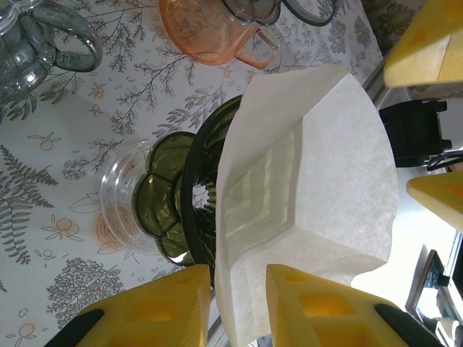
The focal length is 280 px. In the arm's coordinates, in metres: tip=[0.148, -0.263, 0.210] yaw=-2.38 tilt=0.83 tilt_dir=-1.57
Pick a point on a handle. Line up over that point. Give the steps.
Handle: pixel (48, 12)
Going straight down, the gripper lands at: (201, 265)
Error right in the picture: about -0.056 m
Error up in the picture: about 0.137 m
Picture right, in the arm's axes = (cos(yaw), sin(yaw)) = (cos(-2.38), sin(-2.38)) = (-0.724, -0.690)
Picture up, in the arm's axes = (-sin(yaw), cos(yaw)) = (0.690, -0.724)
Move = error right * picture right + error up * picture up = -0.056 * (-0.724, -0.690) + 0.137 * (0.690, -0.724) = (0.135, -0.061) m
Target = tip + move = (0.148, -0.263) + (0.135, -0.061) = (0.283, -0.324) m
Length of the move = sqrt(0.135^2 + (-0.061)^2) = 0.148 m
Already lined up (within 0.02 m)? 0.148 >= 0.02, so no
